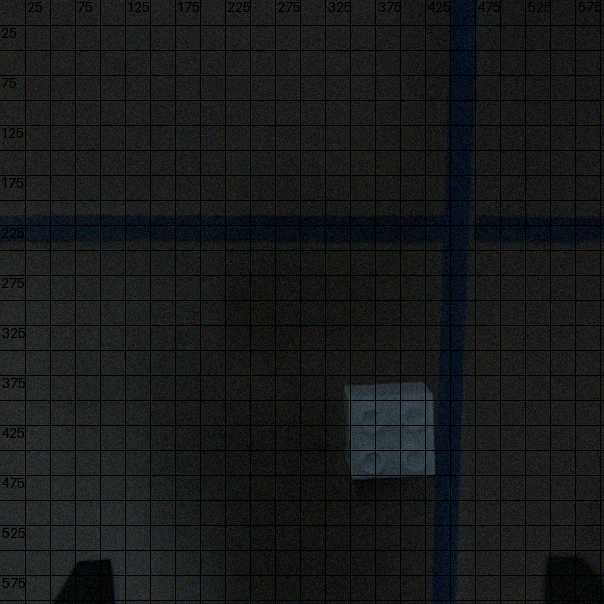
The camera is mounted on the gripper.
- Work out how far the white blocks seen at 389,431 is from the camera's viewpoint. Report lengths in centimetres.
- 24.4 centimetres
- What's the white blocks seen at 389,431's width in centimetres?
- 3.0 centimetres
